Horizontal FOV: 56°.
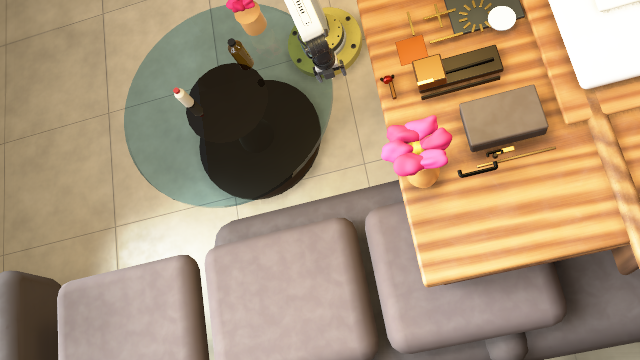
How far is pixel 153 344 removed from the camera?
2.056m

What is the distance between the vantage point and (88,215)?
2.934 meters

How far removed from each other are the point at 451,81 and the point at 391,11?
340 mm

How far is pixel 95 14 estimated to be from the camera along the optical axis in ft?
10.881

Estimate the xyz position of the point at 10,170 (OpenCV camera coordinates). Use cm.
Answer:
(-162.4, -5.0, 313.1)

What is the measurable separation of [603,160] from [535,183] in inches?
7.51

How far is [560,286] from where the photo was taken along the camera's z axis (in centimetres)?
183.4

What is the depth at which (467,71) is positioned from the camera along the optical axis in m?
1.823

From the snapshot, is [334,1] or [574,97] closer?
[574,97]

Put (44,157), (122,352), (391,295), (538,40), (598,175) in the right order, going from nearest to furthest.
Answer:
(598,175)
(538,40)
(391,295)
(122,352)
(44,157)

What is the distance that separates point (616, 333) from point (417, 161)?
3.026 feet

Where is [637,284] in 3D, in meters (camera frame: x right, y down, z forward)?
(0.991, 0.326, 1.863)

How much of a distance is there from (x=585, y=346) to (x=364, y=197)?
0.869 metres

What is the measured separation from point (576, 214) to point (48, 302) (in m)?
2.109

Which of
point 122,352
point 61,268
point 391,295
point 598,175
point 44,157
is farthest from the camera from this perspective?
point 44,157

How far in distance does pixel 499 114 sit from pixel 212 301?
3.706 feet

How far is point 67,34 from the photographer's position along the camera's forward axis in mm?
3321

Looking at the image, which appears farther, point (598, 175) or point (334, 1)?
point (334, 1)

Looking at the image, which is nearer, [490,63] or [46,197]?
[490,63]

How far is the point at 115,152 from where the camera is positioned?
3.008 meters

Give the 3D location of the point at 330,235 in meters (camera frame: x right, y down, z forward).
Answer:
(0.036, 0.188, 2.023)

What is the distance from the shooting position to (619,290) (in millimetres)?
1870

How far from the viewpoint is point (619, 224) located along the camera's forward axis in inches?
63.35
